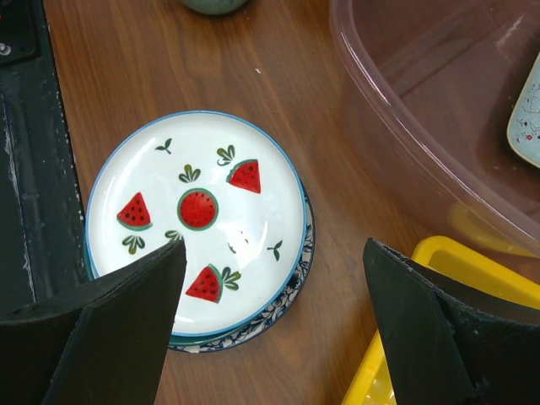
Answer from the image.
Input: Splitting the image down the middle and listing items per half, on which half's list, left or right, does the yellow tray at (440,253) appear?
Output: right
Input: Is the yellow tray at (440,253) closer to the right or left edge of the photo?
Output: right
